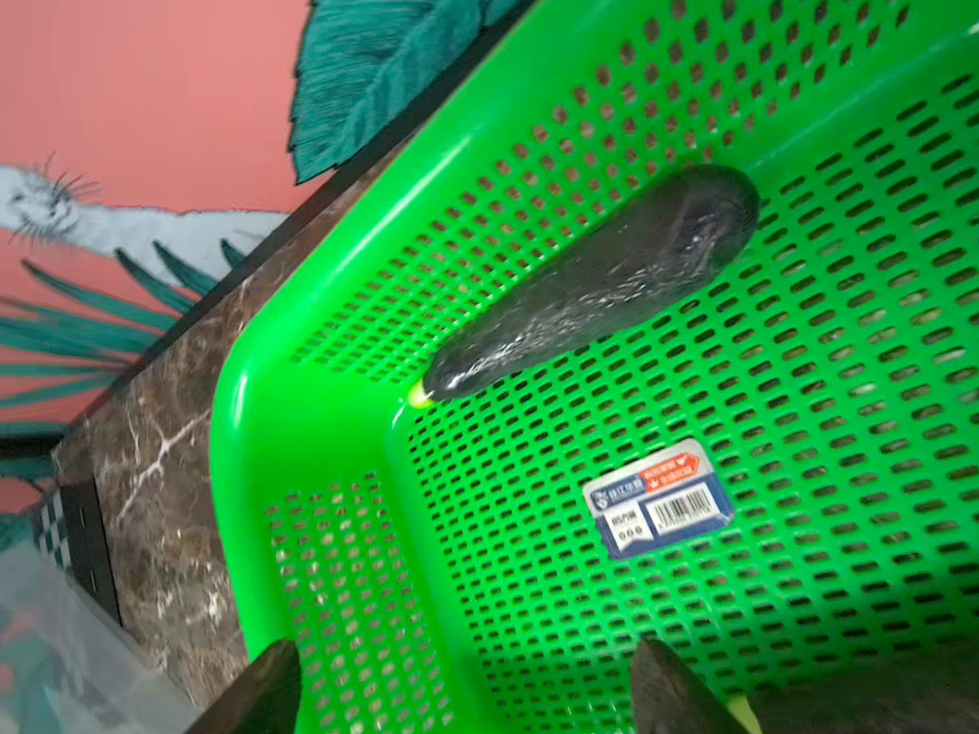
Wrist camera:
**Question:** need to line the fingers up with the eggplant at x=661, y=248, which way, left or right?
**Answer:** Right

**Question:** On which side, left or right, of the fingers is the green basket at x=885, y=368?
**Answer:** Right

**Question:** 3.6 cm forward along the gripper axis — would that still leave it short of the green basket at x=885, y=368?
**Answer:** Yes

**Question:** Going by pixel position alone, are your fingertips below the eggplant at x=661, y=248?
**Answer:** Yes

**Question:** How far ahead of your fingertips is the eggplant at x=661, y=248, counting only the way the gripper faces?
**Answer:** 10.5 cm

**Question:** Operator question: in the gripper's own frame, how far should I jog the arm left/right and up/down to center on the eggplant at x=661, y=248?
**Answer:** Right 7.0 cm, up 6.2 cm

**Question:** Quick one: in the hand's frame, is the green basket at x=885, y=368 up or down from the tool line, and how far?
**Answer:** Up 2.9 cm

